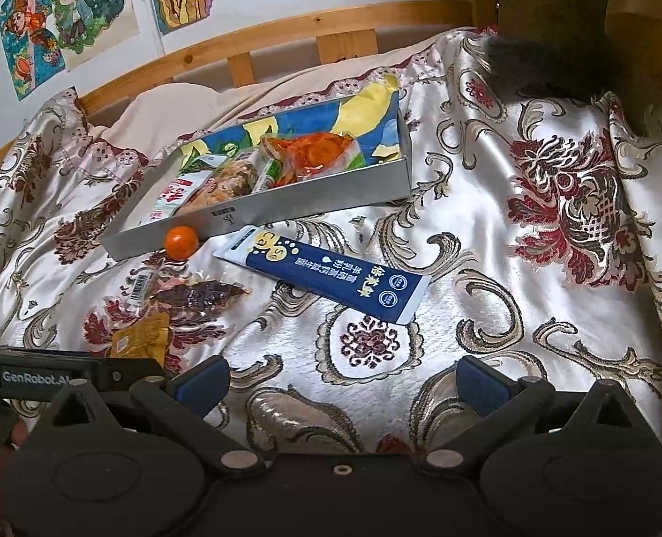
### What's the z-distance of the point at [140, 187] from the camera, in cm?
Close to 43.0cm.

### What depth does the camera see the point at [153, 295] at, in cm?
About 28.5cm from the camera.

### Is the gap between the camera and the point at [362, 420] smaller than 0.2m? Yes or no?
Yes.

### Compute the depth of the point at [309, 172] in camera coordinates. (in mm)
About 282mm.

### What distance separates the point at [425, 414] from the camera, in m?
Somewhere near 0.146m.

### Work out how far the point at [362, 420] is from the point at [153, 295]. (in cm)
About 22.5cm, straight-line.

